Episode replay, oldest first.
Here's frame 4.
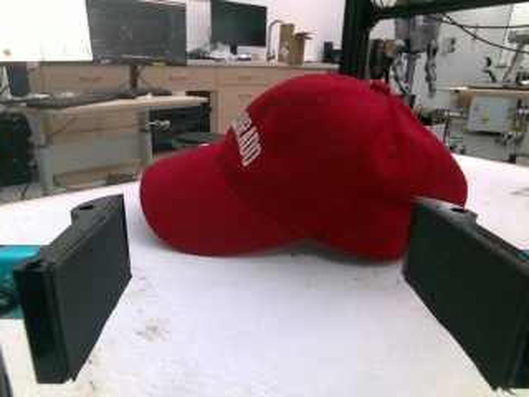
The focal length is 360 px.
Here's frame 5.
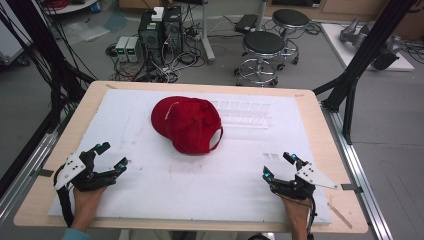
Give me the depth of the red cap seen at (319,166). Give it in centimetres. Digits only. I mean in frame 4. 24.6
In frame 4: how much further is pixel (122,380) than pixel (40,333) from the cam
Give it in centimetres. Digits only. 9.0
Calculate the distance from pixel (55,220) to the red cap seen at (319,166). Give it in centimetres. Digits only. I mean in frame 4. 25.2
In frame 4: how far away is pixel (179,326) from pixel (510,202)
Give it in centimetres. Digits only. 41.1
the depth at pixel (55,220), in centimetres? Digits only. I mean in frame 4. 32.3
